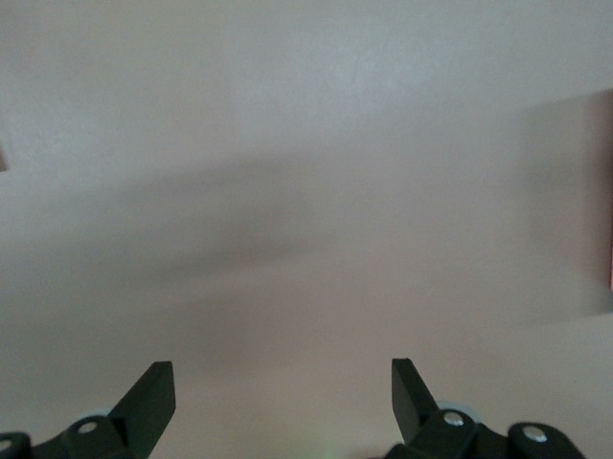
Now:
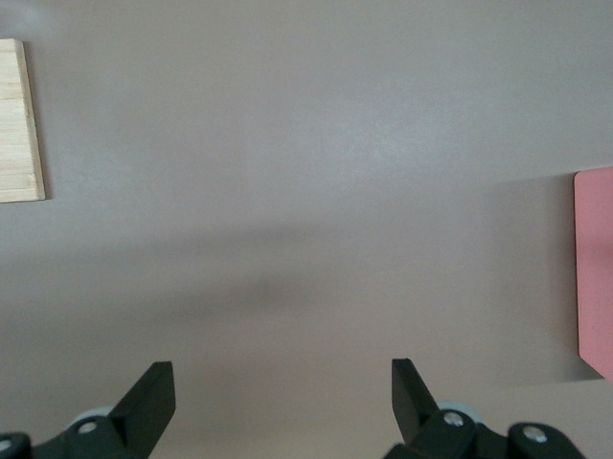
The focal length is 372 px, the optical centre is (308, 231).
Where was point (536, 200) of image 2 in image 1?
[574, 122]
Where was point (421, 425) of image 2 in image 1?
on the gripper
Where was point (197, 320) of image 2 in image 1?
[201, 291]
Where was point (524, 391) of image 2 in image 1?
[552, 328]
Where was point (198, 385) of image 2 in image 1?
[212, 357]
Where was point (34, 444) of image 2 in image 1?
on the gripper
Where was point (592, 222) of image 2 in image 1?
out of view
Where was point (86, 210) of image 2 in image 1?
[52, 181]
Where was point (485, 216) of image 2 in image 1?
[515, 147]
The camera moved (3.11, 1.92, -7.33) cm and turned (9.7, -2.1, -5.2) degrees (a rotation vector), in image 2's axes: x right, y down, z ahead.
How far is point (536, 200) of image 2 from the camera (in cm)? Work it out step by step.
In image 1: (574, 122)
Lens distortion: small
Corrected for the turn = (574, 122) rotated by (-9.7, 2.1, 5.2) degrees = (593, 210)
Parallax in x = 593 − 536 = 57 px
Pixels from centre = 593 − 308 = 285 px
Depth = (focal length × move right − pixels from centre × move ahead) ÷ parallax = (372 × 3.11 − 285 × (-7.33)) ÷ 57 = (1156.92 − (-2089.05)) ÷ 57 = 3245.97 ÷ 57 = 56.9 cm
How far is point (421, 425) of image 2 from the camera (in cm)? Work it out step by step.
In image 1: it moves with the camera, so can't triangulate
Depth by eye ≈ 11.6 cm
